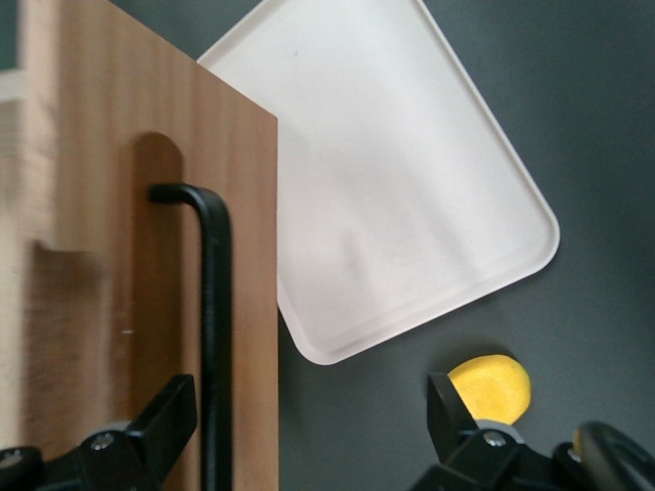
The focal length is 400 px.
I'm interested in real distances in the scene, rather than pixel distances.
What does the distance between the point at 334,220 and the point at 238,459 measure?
25.2 cm

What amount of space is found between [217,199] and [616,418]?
34.4 centimetres

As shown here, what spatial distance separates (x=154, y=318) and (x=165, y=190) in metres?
0.050

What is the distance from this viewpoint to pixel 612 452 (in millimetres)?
86

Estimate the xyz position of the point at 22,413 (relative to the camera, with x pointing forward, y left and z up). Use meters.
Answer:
(0.113, 0.089, -0.048)

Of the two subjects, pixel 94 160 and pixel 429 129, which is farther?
pixel 429 129

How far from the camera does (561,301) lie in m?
0.322

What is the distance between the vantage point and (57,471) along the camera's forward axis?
9.5 cm

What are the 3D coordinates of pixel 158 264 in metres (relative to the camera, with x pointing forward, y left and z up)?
(0.157, 0.070, -0.007)

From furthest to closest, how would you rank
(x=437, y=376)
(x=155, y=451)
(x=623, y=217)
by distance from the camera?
(x=623, y=217) → (x=437, y=376) → (x=155, y=451)

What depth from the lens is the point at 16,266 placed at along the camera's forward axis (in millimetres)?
115

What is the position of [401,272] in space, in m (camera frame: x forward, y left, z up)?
(0.372, -0.065, -0.025)

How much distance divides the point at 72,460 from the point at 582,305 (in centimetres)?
34.5

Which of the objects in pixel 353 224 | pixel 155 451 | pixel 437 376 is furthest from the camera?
pixel 353 224

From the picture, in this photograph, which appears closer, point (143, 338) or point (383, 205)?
point (143, 338)

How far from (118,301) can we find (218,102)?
4.51 inches

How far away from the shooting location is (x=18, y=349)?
0.114 meters

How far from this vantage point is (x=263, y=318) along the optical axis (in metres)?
0.218

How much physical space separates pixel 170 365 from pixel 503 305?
27.9 centimetres

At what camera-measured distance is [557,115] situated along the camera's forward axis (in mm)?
324

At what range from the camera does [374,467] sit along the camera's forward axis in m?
0.382

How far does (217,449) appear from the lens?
5.51 inches

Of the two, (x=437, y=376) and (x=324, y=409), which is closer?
(x=437, y=376)
